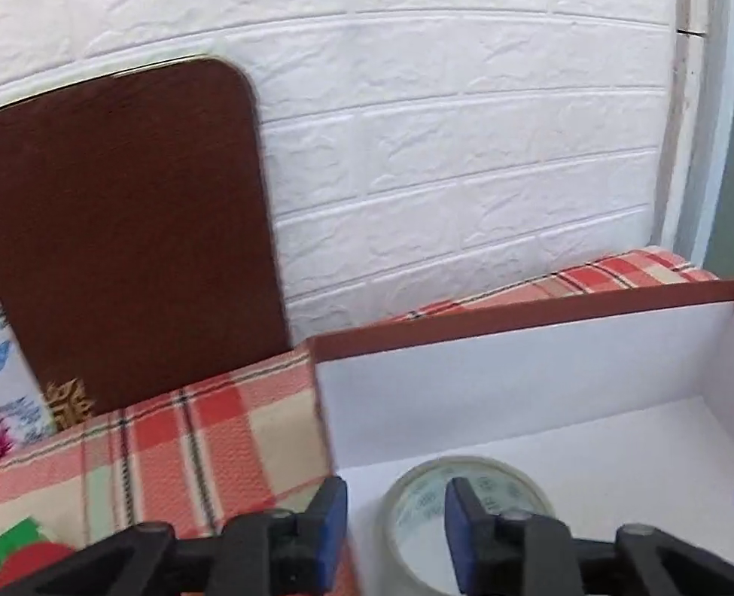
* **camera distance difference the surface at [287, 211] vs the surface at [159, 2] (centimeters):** 10.7
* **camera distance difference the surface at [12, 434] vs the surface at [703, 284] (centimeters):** 5.7
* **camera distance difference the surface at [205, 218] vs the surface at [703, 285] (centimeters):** 6.7
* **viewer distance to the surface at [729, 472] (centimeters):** 28.9
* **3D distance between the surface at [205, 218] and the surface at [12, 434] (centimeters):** 21.8
